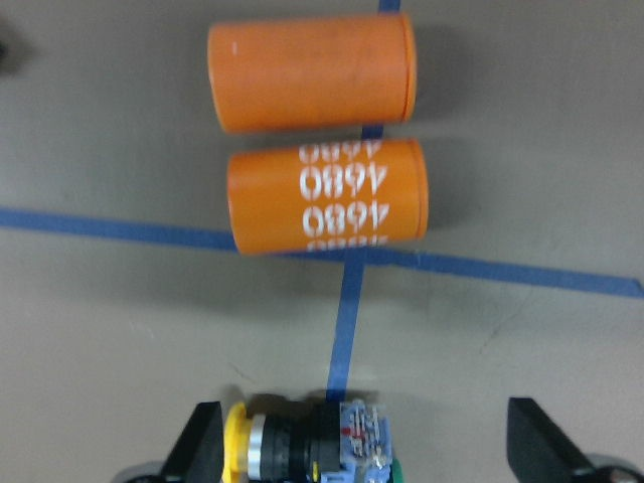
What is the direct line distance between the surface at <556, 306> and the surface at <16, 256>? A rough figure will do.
26 cm

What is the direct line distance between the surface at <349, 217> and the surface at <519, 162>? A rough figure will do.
8 cm

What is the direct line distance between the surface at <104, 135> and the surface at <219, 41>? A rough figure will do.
8 cm

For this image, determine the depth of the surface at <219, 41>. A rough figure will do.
17 cm

